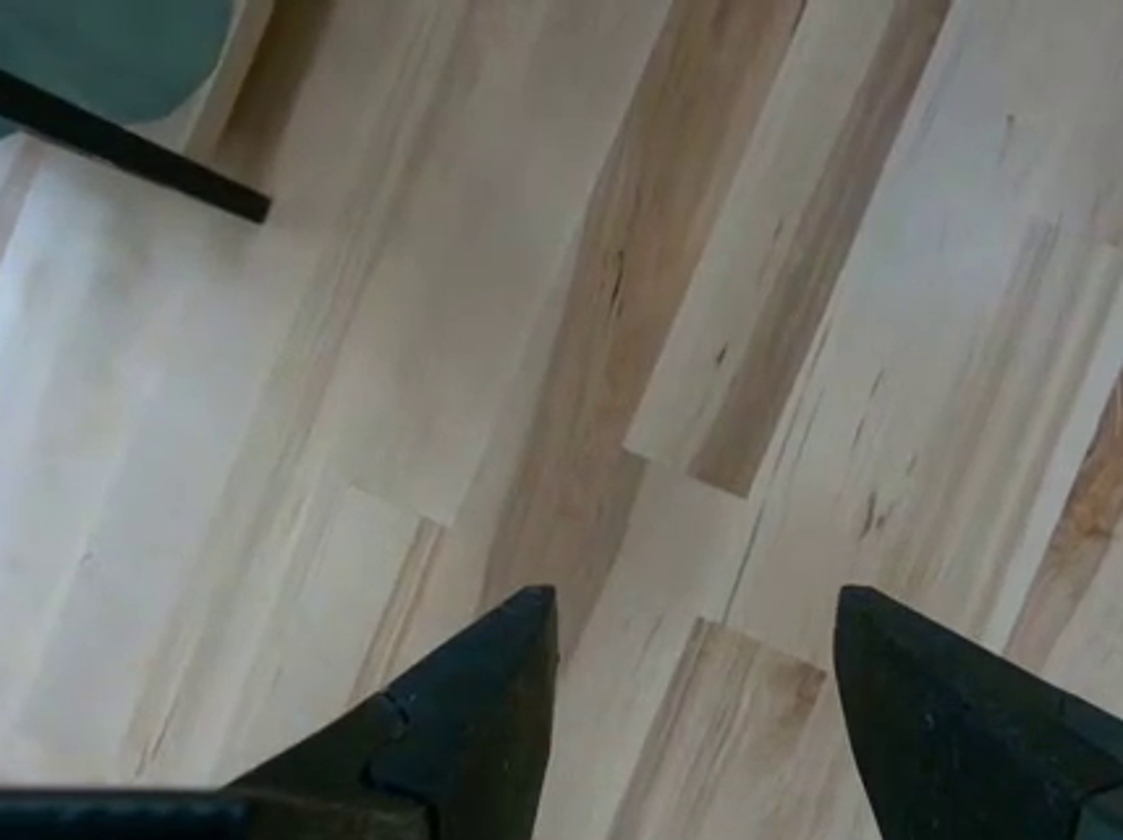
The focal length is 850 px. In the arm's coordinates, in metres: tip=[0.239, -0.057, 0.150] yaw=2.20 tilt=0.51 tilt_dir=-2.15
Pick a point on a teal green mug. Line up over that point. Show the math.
Teal green mug: at (116, 53)
Going straight down, the gripper lands at: (766, 600)
Error right in the image: about -0.176 m
Error up in the image: about 0.155 m
Image right, in the arm's axes = (cos(yaw), sin(yaw)) = (cos(2.20), sin(2.20)) = (-0.589, 0.808)
Image up, in the arm's axes = (-sin(yaw), cos(yaw)) = (-0.808, -0.589)
Move = error right * image right + error up * image up = -0.176 * (-0.589, 0.808) + 0.155 * (-0.808, -0.589) = (-0.022, -0.234) m
Target = tip + move = (0.239, -0.057) + (-0.022, -0.234) = (0.217, -0.291) m
Distance to move = sqrt((-0.022)^2 + (-0.234)^2) = 0.235 m
Lined up to begin with (within 0.02 m)? 0.235 >= 0.02, so no
